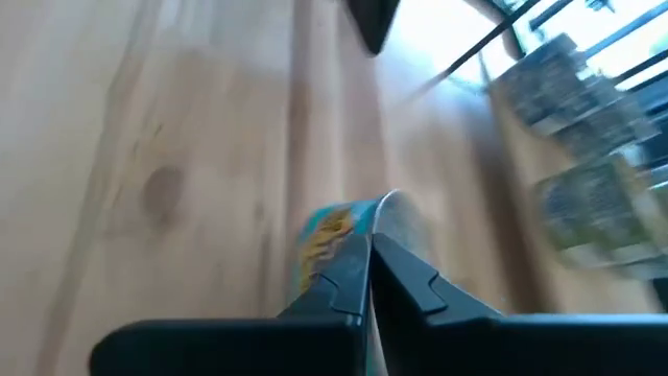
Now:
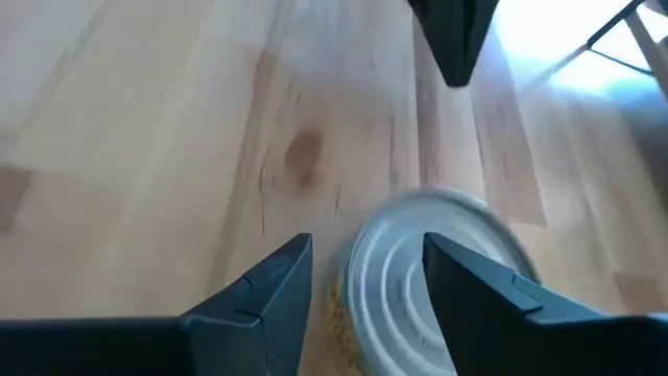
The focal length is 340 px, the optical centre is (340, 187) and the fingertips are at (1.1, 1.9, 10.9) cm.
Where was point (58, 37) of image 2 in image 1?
out of view
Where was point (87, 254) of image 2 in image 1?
out of view
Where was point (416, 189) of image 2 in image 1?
[281, 223]
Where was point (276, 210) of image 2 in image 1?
[126, 263]
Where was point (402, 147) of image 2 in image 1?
[270, 179]
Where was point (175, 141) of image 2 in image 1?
out of view
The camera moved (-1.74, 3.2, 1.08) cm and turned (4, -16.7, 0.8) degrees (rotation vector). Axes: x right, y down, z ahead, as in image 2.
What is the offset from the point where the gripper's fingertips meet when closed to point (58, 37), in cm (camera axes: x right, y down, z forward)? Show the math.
Same point in image 1: out of view, so can't triangulate
Estimated depth ≈ 15.4 cm
Right of the camera ≈ -12.9 cm
Down from the camera ≈ -6.9 cm
Offset = (right, down, depth) − fingertips = (-12.9, -6.9, 15.4) − (1.1, 1.9, 10.9) = (-14.0, -8.8, 4.5) cm
If I closed now, would that point be between the fingertips? no
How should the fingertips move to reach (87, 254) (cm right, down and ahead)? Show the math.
Same point in image 1: out of view, so can't triangulate
Estimated depth ≈ 12.0 cm
Right of the camera ≈ -9.1 cm
Down from the camera ≈ 2.4 cm
Offset = (right, down, depth) − fingertips = (-9.1, 2.4, 12.0) − (1.1, 1.9, 10.9) = (-10.2, 0.5, 1.1) cm
If I closed now, would that point be between the fingertips? no
